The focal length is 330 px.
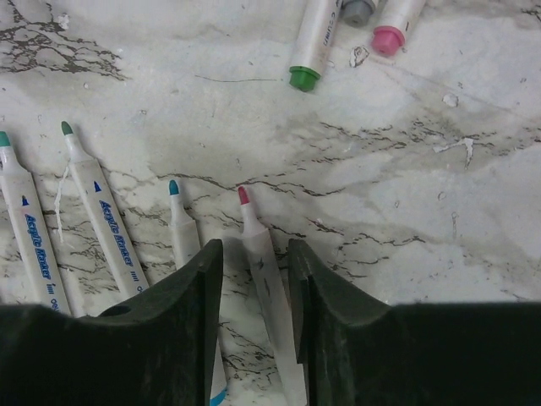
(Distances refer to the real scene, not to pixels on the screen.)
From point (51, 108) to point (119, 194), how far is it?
0.051 metres

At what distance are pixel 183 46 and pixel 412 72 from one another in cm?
9.7

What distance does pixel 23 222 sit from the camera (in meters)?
0.156

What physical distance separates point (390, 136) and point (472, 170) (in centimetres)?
3.7

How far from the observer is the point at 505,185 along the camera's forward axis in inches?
5.42

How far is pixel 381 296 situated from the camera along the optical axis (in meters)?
0.152

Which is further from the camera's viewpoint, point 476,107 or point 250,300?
point 250,300

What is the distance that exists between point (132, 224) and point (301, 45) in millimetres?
111

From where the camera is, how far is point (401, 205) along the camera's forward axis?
0.144m

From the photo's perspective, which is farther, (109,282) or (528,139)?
(109,282)

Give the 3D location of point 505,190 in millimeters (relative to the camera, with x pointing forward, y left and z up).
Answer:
(138, -98, 6)

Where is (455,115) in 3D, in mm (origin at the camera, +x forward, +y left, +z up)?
(135, -75, 37)

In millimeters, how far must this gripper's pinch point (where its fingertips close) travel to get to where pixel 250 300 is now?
30

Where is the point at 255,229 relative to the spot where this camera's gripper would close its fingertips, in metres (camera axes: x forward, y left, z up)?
(0.001, 0.001, 0.007)

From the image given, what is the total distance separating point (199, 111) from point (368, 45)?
7.7 cm

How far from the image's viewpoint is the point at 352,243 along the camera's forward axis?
149 mm

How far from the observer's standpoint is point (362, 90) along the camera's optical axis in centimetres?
13.8

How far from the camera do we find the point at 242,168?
15.0cm

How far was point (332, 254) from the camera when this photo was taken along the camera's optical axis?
151 mm

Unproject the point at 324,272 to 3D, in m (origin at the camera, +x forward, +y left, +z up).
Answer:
(0.102, -0.016, -0.021)

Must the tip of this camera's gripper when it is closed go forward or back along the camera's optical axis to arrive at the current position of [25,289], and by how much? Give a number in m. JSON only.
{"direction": "forward", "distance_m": 0.025}

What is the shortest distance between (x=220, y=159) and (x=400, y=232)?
8.6cm

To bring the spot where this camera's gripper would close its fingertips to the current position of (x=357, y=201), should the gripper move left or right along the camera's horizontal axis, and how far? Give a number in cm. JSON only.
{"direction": "right", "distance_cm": 4.4}

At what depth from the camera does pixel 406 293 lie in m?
0.150

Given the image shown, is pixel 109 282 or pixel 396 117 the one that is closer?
pixel 396 117
